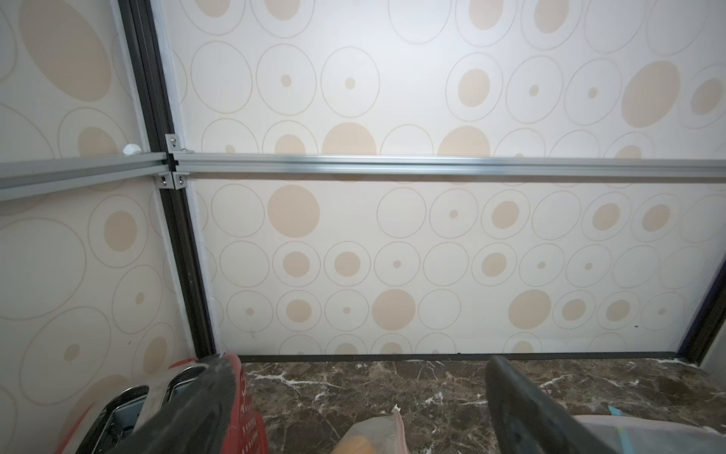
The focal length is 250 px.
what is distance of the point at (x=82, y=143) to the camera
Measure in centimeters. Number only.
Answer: 33.0
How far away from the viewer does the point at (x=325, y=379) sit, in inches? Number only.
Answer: 21.2
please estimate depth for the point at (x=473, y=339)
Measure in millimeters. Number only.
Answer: 636
